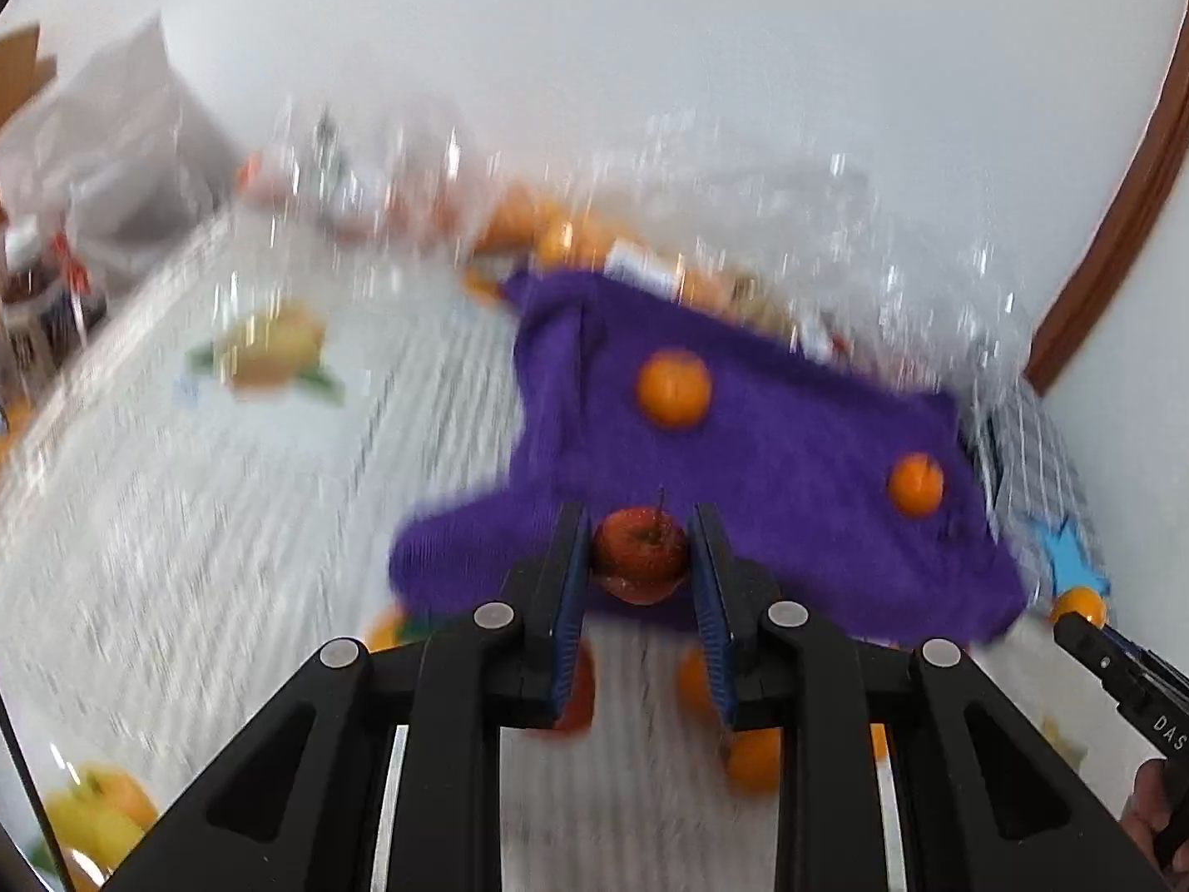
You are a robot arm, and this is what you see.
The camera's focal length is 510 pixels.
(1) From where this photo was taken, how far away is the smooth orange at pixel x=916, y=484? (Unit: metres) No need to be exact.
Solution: Approx. 0.31 metres.
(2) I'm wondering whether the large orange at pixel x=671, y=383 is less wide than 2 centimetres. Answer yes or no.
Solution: No.
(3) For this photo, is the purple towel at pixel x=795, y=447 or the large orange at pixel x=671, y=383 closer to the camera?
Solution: The large orange.
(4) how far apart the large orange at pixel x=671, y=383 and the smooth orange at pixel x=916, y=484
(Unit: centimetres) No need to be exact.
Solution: Approx. 19 centimetres.
